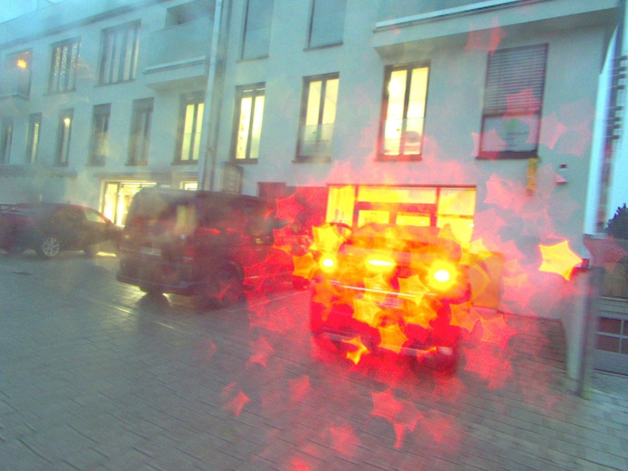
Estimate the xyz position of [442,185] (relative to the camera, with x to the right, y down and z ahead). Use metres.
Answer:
(3.08, -1.16, 10.79)

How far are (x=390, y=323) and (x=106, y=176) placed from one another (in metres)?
15.0

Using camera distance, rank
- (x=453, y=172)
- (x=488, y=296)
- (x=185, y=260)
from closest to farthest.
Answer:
(x=185, y=260) → (x=488, y=296) → (x=453, y=172)

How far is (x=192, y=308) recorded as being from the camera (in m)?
7.25

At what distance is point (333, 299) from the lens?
17.4 ft

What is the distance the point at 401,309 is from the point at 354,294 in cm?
53

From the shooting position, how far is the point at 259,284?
8.52 m

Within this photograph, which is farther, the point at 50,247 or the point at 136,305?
the point at 50,247

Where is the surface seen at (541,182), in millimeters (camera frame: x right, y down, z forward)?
(4919, -1106, 9873)

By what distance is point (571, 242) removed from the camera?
9.53 meters

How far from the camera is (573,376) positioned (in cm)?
586

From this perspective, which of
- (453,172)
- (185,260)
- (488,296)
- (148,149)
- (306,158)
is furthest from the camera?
(148,149)

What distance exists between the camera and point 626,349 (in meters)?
19.0

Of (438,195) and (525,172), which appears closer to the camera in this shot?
(525,172)

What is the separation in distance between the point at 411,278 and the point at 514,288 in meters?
6.12

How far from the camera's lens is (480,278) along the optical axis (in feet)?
32.4

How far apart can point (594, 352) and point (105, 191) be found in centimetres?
1682

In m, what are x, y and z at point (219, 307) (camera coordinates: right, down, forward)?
(-1.63, 1.18, 7.24)

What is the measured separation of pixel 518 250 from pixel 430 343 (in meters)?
6.16

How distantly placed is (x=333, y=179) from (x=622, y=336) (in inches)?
599

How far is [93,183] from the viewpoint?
17.0m

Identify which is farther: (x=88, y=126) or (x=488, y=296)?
(x=88, y=126)

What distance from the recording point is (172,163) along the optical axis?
1505 cm
